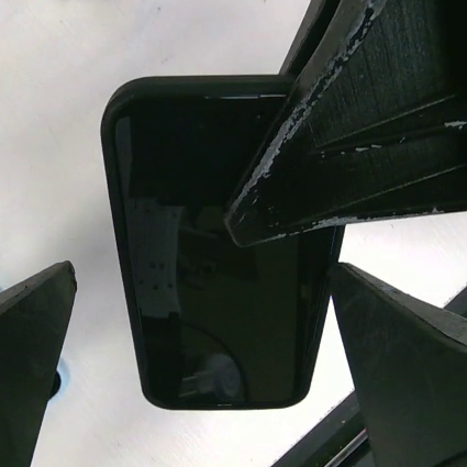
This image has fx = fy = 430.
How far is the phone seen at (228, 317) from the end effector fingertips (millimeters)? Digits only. 22
